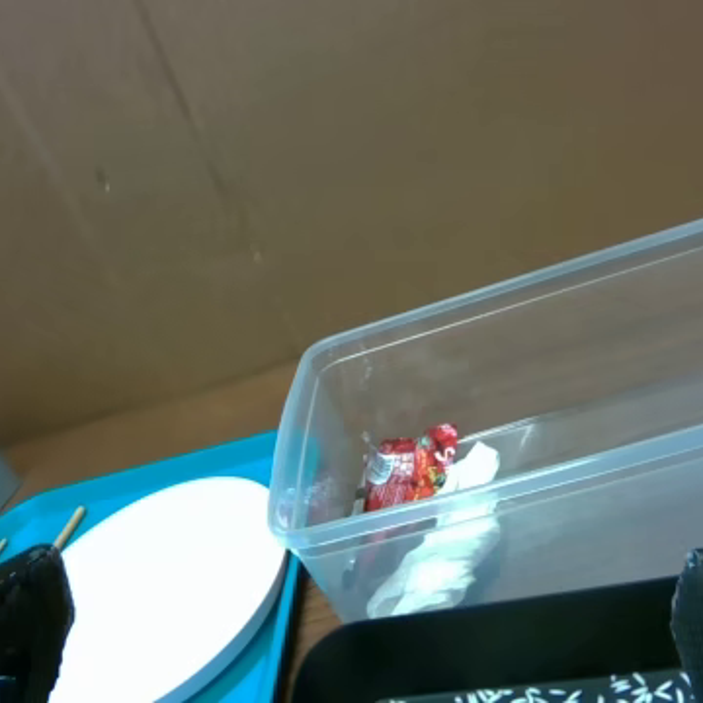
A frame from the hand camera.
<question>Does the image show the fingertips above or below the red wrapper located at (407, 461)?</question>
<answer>below</answer>
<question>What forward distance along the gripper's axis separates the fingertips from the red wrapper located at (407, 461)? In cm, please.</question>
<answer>25.9</answer>
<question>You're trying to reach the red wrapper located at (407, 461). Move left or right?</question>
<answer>right</answer>
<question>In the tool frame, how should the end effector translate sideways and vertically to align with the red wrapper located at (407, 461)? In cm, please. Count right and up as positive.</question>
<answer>(2.2, -15.7)</answer>
